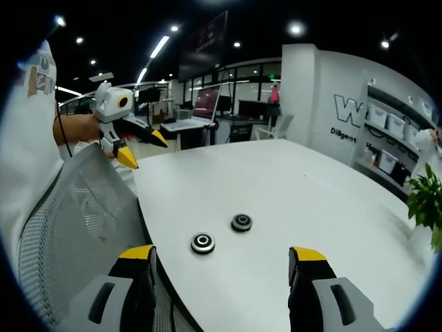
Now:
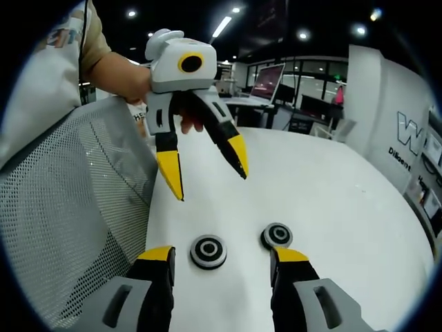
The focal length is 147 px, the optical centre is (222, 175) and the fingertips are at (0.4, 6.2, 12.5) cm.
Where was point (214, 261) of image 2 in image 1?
[208, 247]
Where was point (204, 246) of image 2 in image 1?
[200, 239]
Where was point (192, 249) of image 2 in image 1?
[192, 242]
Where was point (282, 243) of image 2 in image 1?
[246, 224]
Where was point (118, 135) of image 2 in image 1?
[102, 178]
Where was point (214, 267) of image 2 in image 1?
[209, 251]
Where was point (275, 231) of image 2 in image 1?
[239, 219]
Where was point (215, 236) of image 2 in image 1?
[204, 232]
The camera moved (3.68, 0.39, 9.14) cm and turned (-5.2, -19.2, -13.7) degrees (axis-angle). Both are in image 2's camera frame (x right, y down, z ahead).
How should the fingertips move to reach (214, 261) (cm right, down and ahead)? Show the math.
In image 1: (208, 247)
Lens distortion: too large to triangulate
Depth ≈ 13.9 cm
Right of the camera ≈ -0.9 cm
Down from the camera ≈ 9.3 cm
Offset = (right, down, depth) - fingertips = (-0.9, 9.3, 13.9) - (0.4, 6.2, 12.5) = (-1.3, 3.1, 1.4) cm
Would the fingertips close on that exact spot? no
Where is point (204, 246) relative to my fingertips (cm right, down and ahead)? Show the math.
In image 1: (200, 239)
Lens distortion: too large to triangulate
Depth ≈ 15.2 cm
Right of the camera ≈ -2.0 cm
Down from the camera ≈ 8.0 cm
Offset = (right, down, depth) - fingertips = (-2.0, 8.0, 15.2) - (0.4, 6.2, 12.5) = (-2.4, 1.8, 2.7) cm
Would the fingertips close on that exact spot? no
